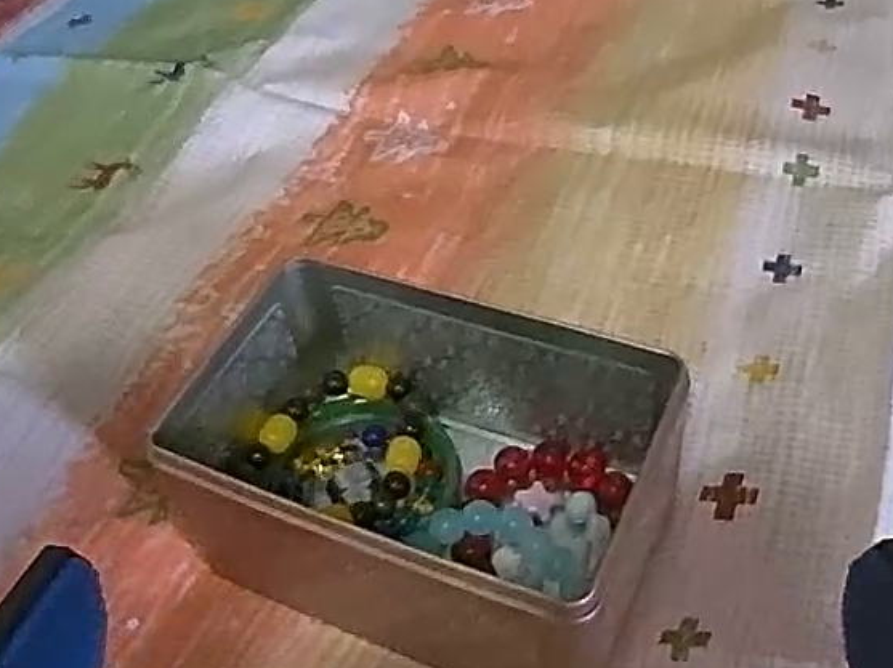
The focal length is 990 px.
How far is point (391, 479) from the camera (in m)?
0.329
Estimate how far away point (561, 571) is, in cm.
30.2
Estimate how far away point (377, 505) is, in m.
0.323
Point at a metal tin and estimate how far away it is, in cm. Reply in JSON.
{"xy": [496, 375], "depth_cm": 32.9}
